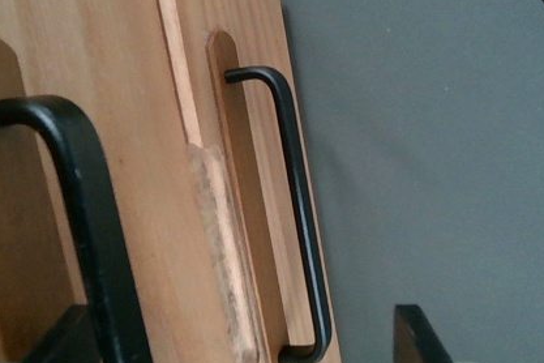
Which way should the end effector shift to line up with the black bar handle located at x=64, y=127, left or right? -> Left, as far as I can tell.
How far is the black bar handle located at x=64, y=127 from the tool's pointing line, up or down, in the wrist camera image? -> Moving 0.060 m up aligns it.
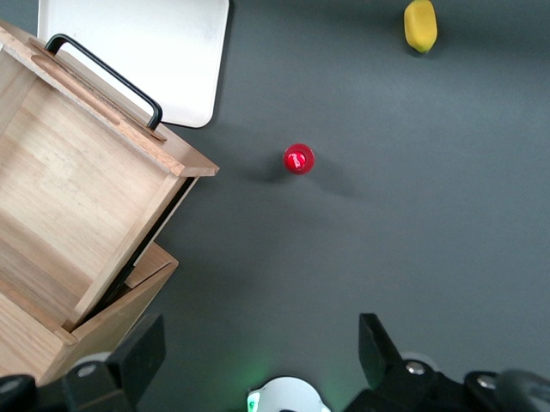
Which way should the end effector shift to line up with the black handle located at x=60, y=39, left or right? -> Left, as far as I can tell.
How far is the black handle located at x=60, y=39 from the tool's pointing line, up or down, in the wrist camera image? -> Moving 0.226 m up aligns it.
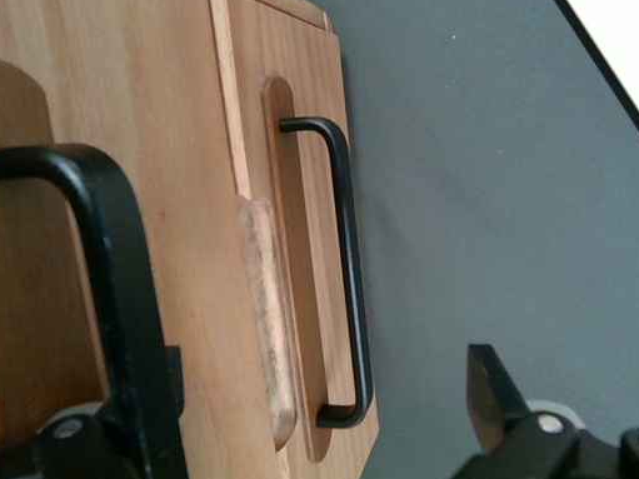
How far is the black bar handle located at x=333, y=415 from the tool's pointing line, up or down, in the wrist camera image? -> Moving 0.087 m down aligns it.
